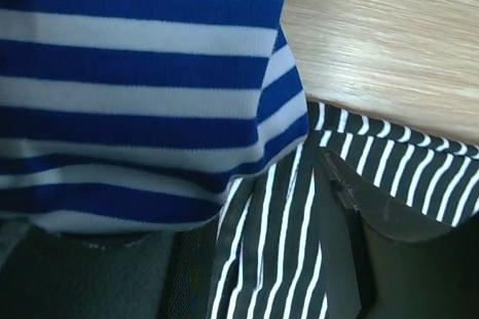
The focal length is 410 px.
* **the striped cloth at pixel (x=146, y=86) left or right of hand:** left
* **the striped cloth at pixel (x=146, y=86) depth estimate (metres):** 0.061
